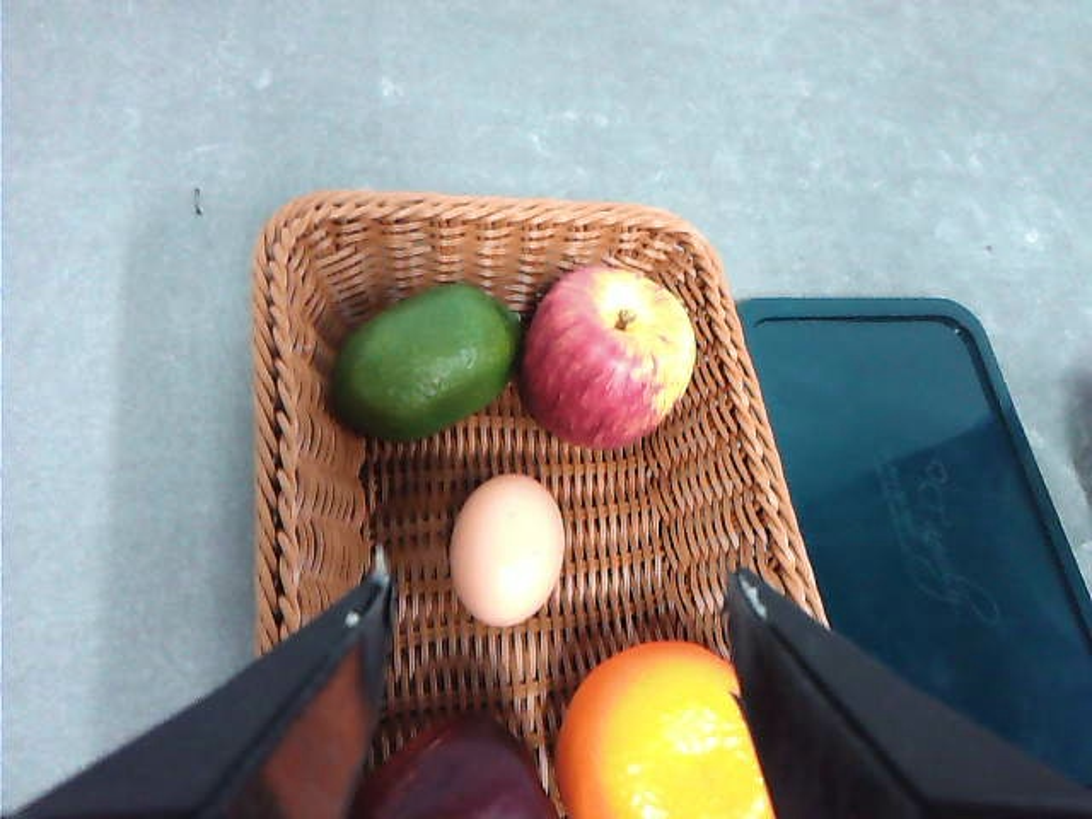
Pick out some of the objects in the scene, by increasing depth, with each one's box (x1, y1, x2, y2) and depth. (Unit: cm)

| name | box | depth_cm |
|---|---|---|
| orange fruit | [555, 642, 773, 819] | 25.2 |
| brown egg | [450, 474, 565, 626] | 28.6 |
| green avocado | [333, 283, 520, 440] | 29.4 |
| red apple | [522, 266, 696, 449] | 29.6 |
| brown wicker basket | [254, 191, 822, 778] | 34.5 |
| dark teal tray | [741, 299, 1092, 783] | 38.9 |

